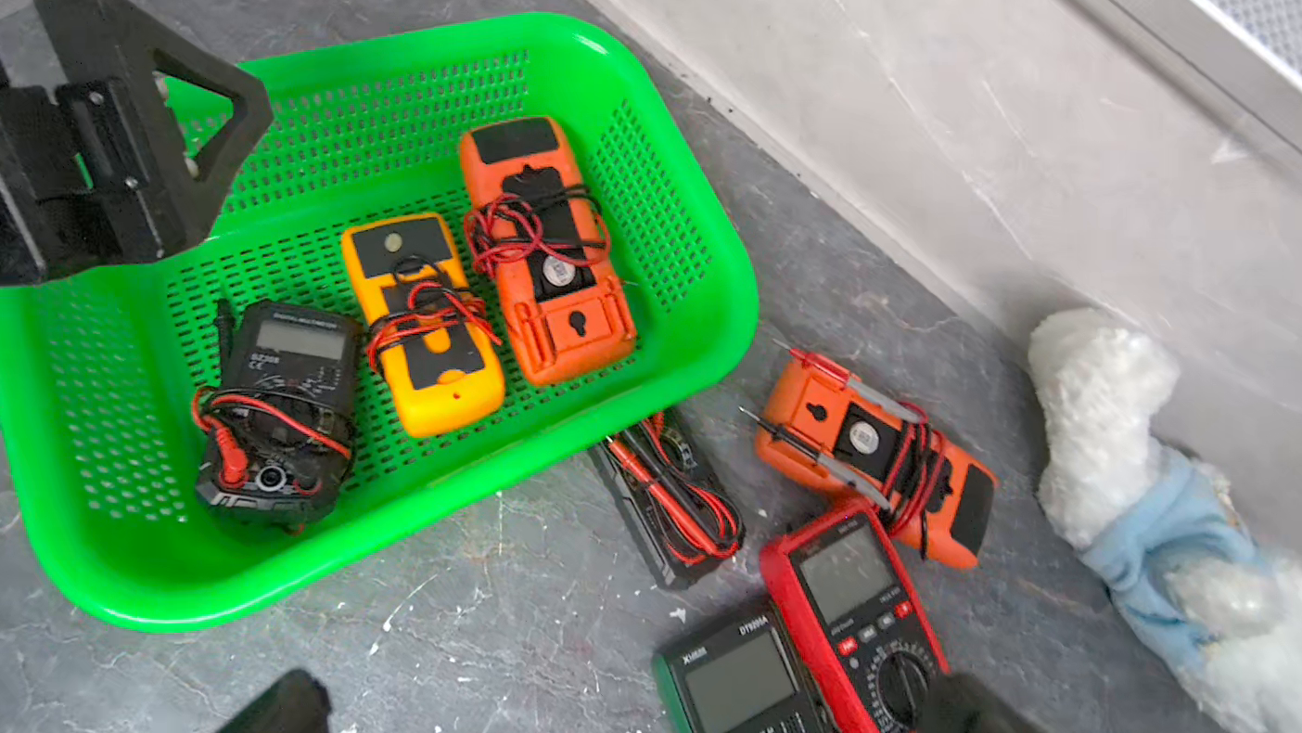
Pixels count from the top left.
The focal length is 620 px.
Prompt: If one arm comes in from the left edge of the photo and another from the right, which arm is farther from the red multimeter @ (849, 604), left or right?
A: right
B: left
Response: B

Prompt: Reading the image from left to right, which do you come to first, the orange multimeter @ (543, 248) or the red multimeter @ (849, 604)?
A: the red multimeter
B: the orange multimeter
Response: B

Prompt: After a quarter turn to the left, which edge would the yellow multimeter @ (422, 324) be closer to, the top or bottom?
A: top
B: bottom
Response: B

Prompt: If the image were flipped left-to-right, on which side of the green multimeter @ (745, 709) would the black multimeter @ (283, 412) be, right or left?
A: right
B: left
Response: A

